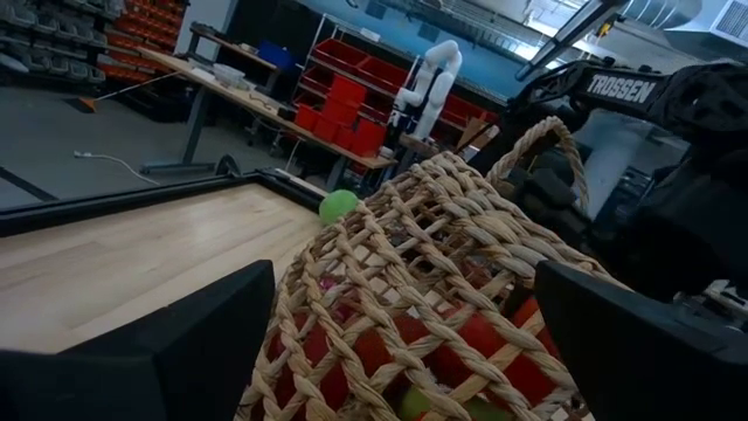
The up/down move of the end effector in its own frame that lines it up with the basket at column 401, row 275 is 2.7 cm down.
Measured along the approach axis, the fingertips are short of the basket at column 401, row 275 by 5.1 cm.
